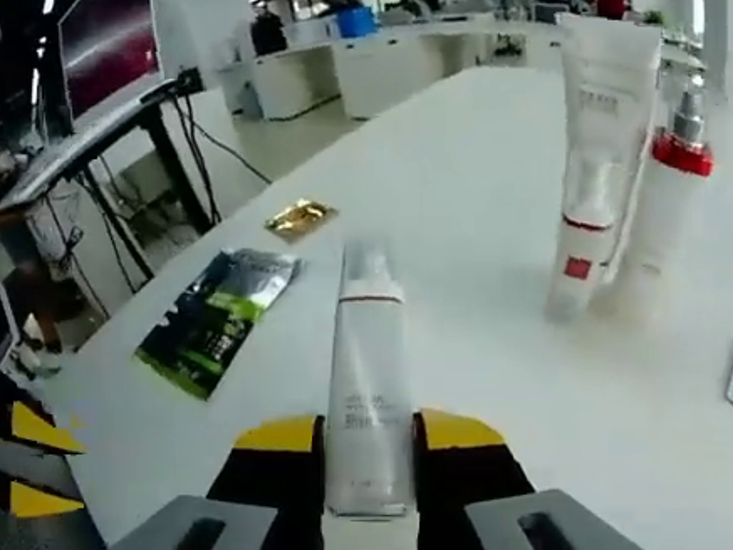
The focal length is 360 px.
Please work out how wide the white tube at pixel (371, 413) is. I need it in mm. Something like 25 mm.
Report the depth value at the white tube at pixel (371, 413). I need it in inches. Around 4.0 in.
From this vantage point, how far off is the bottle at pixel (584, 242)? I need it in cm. Looks like 16.8 cm.
